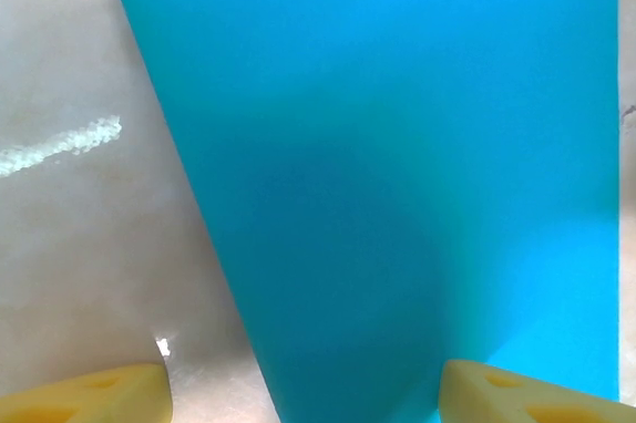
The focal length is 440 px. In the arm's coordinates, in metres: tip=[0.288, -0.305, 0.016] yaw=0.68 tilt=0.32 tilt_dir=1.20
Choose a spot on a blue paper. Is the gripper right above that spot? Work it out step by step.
Blue paper: pixel (392, 121)
Going straight down, the gripper lands at: (302, 378)
Gap right in the image ≈ 0.014 m
Gap up in the image ≈ 0.054 m
Image right, in the arm's axes = (cos(yaw), sin(yaw)) = (cos(0.68), sin(0.68)) = (0.778, 0.629)
Image up, in the arm's axes = (-sin(yaw), cos(yaw)) = (-0.629, 0.778)
Move = gap right × image right + gap up × image up = 0.014 × (0.778, 0.629) + 0.054 × (-0.629, 0.778) = (-0.023, 0.051) m
Target = tip + move = (0.288, -0.305) + (-0.023, 0.051) = (0.265, -0.254) m
Distance to move = √((-0.023)² + 0.051²) = 0.056 m
Lined up (within 0.02 m)? 0.056 ≥ 0.02, so no
